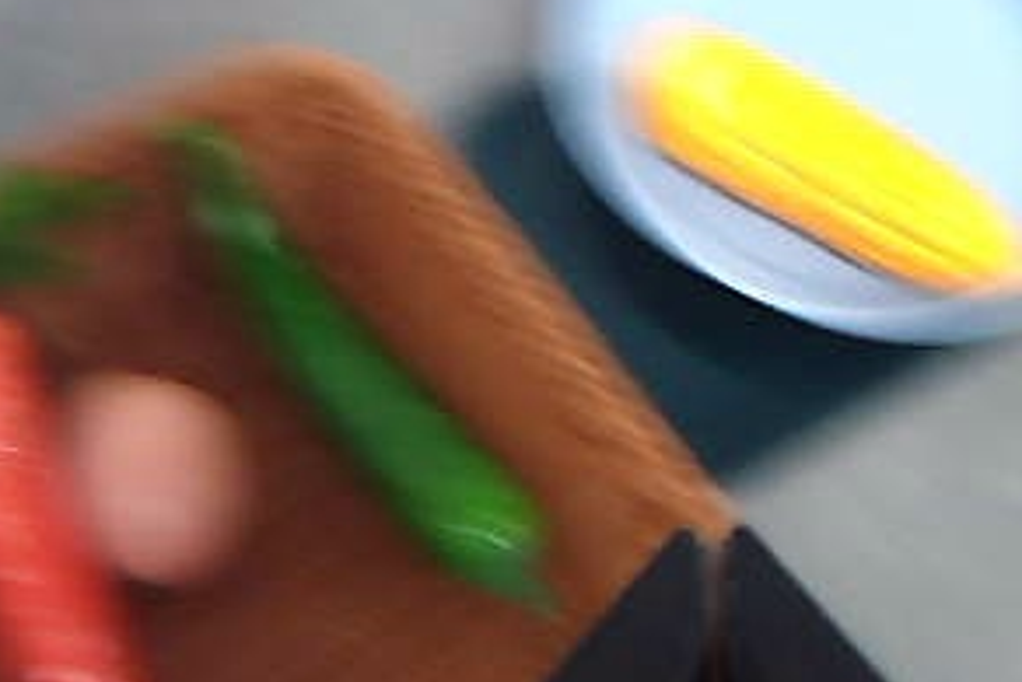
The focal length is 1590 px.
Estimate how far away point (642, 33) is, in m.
0.581
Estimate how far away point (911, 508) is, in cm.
49.3
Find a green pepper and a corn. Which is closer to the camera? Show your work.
Green pepper: at (435, 477), depth ≈ 43.6 cm
Corn: at (747, 120), depth ≈ 52.7 cm
Comparison: 43.6 < 52.7
Closer to the camera: green pepper
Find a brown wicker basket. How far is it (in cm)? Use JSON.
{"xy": [334, 680], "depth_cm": 43.9}
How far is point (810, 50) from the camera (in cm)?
58.9
